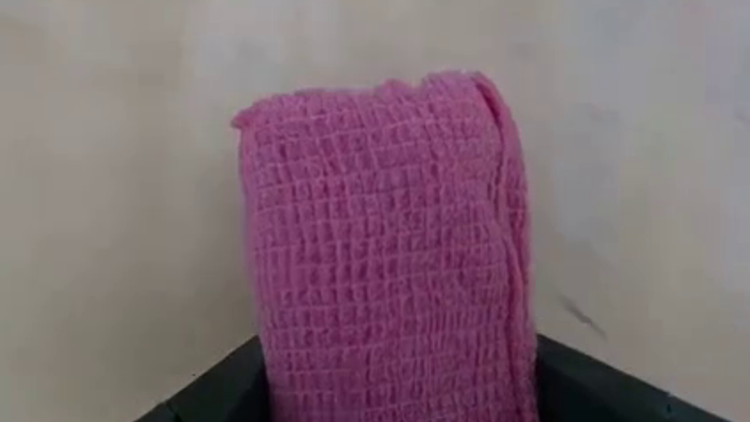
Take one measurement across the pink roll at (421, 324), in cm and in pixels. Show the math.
Real span ≈ 4.1 cm
Opposite edges: (261, 342), (529, 313)
Span in pixels = sqrt((529 - 261)^2 + (342 - 313)^2) = 270 px
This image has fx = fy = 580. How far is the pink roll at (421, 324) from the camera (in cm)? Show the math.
Distance = focal length * real span / span in pixels = 580 * 4.1 / 270 = 8.8 cm
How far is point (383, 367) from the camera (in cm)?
8.6
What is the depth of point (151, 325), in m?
0.12
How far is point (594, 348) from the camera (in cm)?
12.4
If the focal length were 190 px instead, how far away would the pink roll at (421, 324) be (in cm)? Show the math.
Distance = focal length * real span / span in pixels = 190 * 4.1 / 270 = 2.9 cm
